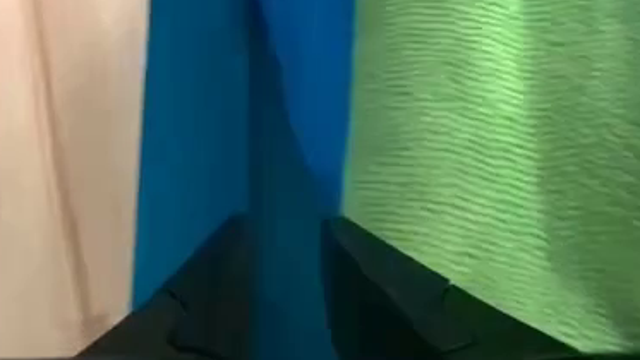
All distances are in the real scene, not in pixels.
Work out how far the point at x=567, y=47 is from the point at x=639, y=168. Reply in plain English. Looks like 3.2 cm.
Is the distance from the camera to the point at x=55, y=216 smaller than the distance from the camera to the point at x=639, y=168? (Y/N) N
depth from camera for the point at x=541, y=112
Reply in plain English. Maybe 13.6 cm.
